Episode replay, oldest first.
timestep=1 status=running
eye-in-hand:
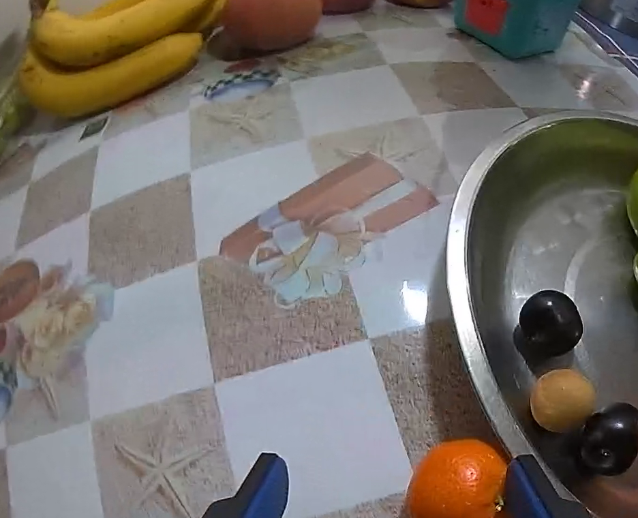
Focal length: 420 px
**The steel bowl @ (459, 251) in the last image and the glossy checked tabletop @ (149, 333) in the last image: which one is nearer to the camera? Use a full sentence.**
In the depth comparison of the steel bowl @ (459, 251) in the last image and the glossy checked tabletop @ (149, 333) in the last image, the closer one is the steel bowl.

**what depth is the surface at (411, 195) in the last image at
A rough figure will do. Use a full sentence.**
Along the camera's viewing axis, the surface at (411, 195) in the last image is 20 centimeters out.

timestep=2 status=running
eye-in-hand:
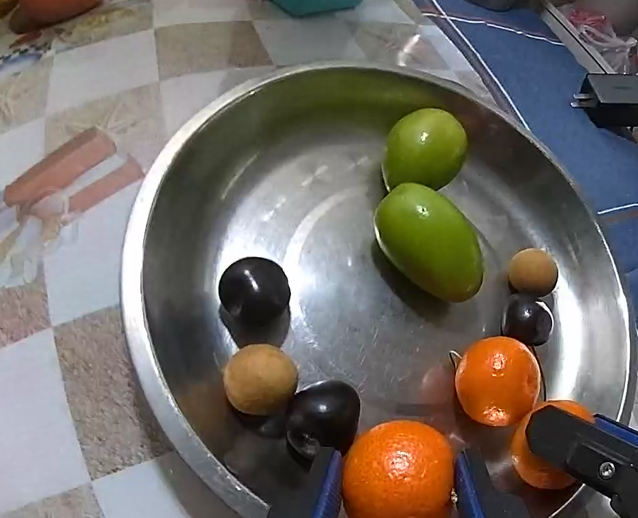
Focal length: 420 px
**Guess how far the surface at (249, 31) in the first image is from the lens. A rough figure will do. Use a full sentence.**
The depth of the surface at (249, 31) in the first image is 27 centimeters.

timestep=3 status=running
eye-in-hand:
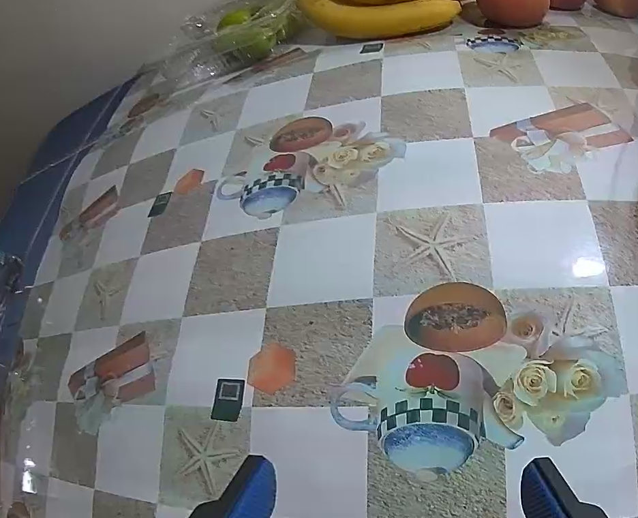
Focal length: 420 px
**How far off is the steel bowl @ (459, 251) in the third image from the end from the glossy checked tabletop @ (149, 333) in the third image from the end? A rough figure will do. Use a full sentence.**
A string stretched from the glossy checked tabletop @ (149, 333) in the third image from the end to the steel bowl @ (459, 251) in the third image from the end would measure 14 centimeters.

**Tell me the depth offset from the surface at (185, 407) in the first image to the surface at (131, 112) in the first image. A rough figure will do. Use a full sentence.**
Seen from the camera, the surface at (131, 112) in the first image lies further off than the surface at (185, 407) in the first image by about 11 centimeters.

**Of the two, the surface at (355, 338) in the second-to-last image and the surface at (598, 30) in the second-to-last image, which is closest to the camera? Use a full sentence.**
Between the surface at (355, 338) in the second-to-last image and the surface at (598, 30) in the second-to-last image, the one more in the foreground is the surface at (355, 338) in the second-to-last image.

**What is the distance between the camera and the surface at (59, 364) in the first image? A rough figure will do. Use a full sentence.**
The estimated depth of the surface at (59, 364) in the first image from the camera is 18 centimeters.

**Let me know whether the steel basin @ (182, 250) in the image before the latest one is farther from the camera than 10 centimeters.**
Yes

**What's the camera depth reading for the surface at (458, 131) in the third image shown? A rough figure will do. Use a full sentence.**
As far as I can tell, the surface at (458, 131) in the third image shown is 28 centimeters from the camera.

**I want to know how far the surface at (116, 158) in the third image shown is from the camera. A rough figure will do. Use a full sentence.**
The range from the camera to the surface at (116, 158) in the third image shown is 43 centimeters.

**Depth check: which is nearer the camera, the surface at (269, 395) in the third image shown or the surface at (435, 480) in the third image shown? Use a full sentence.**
Between the surface at (269, 395) in the third image shown and the surface at (435, 480) in the third image shown, the lens is nearest to the surface at (435, 480) in the third image shown.

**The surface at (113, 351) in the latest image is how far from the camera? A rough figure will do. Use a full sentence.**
The range from the camera to the surface at (113, 351) in the latest image is 29 centimeters.

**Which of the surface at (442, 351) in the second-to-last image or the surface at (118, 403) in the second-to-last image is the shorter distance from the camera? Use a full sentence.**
Looking at the surface at (442, 351) in the second-to-last image and the surface at (118, 403) in the second-to-last image, the camera sits closer to the surface at (118, 403) in the second-to-last image.

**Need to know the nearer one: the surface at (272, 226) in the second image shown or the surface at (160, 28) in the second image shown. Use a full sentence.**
Looking at the surface at (272, 226) in the second image shown and the surface at (160, 28) in the second image shown, what sits nearer the lens is the surface at (272, 226) in the second image shown.

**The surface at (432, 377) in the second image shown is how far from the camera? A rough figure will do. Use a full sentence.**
The camera depth at the surface at (432, 377) in the second image shown is 17 centimeters.

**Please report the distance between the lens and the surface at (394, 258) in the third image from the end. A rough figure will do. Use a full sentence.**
The distance from the camera to the surface at (394, 258) in the third image from the end comes out to 18 centimeters.

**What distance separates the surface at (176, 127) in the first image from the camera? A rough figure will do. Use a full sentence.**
From the lens, the surface at (176, 127) in the first image is about 25 centimeters away.

